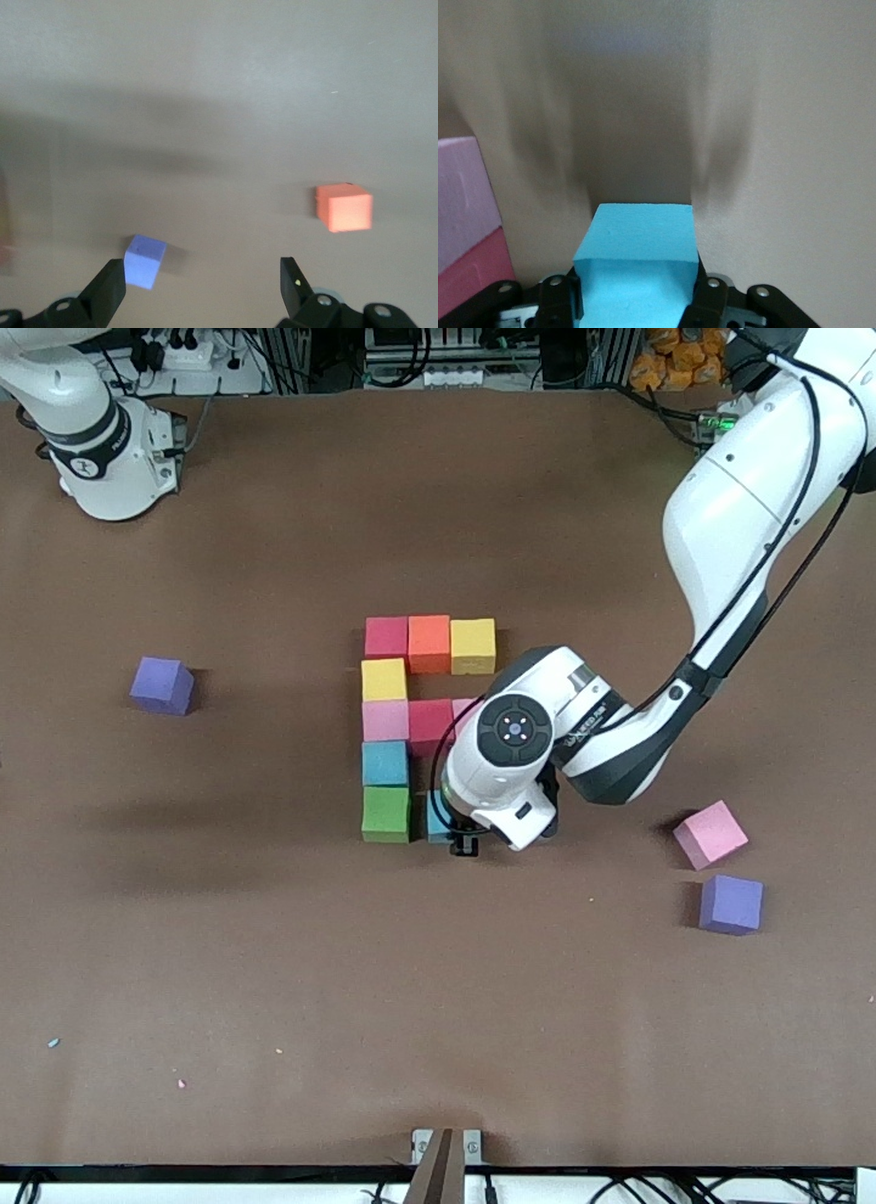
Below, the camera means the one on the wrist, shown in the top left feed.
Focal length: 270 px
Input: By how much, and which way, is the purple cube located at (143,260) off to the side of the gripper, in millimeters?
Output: left 115
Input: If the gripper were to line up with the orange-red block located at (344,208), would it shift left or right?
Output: right
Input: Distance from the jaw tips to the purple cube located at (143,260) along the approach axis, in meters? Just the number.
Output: 0.266
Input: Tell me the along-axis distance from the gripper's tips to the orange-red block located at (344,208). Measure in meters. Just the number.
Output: 0.238
